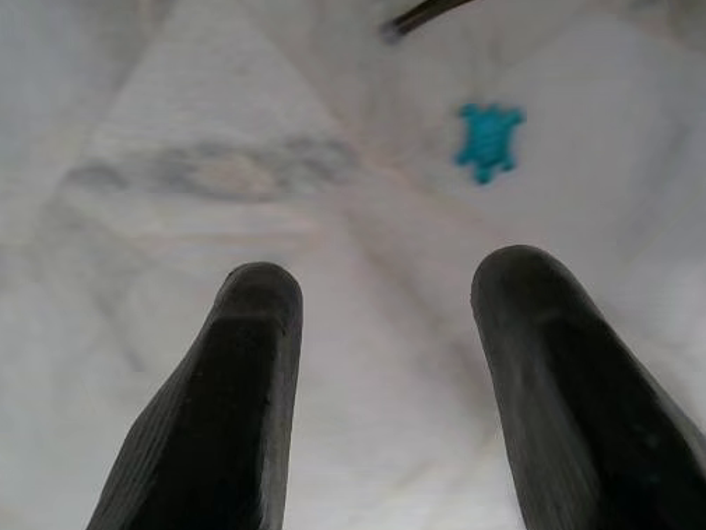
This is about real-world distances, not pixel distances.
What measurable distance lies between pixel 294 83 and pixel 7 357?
527mm

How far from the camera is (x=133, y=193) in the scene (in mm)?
736

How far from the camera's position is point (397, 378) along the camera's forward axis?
2.139 ft

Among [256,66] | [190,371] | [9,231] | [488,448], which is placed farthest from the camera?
[9,231]

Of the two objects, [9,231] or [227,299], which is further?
[9,231]

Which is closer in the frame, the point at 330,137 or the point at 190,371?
the point at 190,371

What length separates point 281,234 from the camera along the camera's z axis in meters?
0.675

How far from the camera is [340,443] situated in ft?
2.157

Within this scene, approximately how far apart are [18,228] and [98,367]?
9.34 inches

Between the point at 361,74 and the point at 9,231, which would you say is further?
the point at 9,231

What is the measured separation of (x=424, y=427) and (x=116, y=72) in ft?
2.051

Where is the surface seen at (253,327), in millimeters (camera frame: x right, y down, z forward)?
(-13, 8, 75)

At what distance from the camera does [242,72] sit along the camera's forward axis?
0.708 meters

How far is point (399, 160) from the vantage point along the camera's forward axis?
0.659 m

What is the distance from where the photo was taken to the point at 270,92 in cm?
69.2

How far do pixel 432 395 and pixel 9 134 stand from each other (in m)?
0.692

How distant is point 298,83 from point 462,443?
1.516 feet

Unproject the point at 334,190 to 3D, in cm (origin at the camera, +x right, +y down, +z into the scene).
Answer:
(-2.1, -8.6, 66.8)

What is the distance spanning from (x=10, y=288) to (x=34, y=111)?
0.255 metres

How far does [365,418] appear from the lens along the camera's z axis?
2.148 ft

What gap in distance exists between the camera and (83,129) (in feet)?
2.578

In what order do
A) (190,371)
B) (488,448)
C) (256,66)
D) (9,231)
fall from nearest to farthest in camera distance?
(190,371) → (488,448) → (256,66) → (9,231)

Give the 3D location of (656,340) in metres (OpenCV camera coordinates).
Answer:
(0.330, 0.082, 0.617)
